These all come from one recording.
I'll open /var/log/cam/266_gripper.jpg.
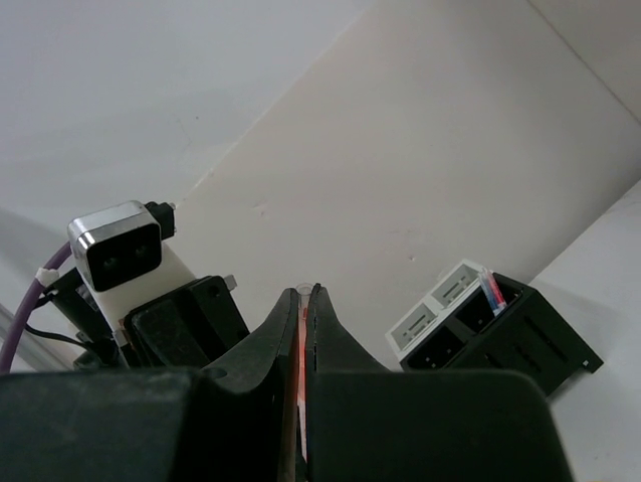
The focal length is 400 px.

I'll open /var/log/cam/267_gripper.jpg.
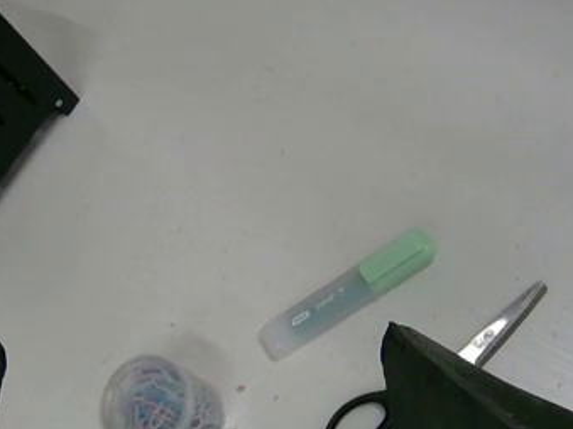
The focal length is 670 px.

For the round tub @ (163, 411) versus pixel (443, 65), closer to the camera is the round tub @ (163, 411).
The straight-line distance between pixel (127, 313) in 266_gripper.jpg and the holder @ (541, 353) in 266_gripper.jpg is 448 mm.
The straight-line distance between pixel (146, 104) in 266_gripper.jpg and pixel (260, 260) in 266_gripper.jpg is 354 mm.
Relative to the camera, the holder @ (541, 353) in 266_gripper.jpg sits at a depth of 461 mm.
